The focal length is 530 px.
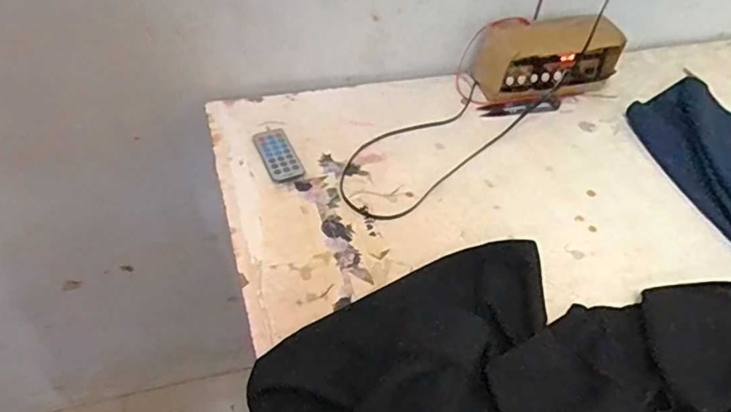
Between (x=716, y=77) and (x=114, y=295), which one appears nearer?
(x=716, y=77)

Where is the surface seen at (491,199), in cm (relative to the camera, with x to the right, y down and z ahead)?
(14.6, -0.6, 62.4)

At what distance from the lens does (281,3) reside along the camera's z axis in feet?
2.128

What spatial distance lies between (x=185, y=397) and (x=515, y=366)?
2.938 ft

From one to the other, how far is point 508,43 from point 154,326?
2.648ft

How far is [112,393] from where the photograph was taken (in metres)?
1.115

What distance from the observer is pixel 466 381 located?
16.52 inches

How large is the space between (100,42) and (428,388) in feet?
1.715

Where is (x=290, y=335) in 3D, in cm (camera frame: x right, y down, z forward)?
(-7.0, 12.1, 48.3)

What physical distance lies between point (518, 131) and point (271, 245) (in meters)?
0.358

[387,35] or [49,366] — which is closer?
[387,35]

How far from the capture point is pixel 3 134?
25.94 inches

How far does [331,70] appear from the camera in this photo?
73.2cm

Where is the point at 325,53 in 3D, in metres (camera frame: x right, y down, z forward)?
(-0.053, -0.195, 0.713)

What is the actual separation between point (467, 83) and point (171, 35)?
389 millimetres

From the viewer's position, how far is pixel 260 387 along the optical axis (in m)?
0.444

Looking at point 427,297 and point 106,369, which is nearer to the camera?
point 427,297

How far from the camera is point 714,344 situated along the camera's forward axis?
46.8 cm

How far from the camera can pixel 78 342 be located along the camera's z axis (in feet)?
3.241

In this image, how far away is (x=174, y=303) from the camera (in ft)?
3.225

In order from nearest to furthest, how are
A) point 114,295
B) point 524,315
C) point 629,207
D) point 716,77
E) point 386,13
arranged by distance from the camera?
point 524,315 → point 629,207 → point 386,13 → point 716,77 → point 114,295

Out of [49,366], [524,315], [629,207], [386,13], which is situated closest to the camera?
[524,315]

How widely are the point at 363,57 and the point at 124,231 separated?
44.3cm
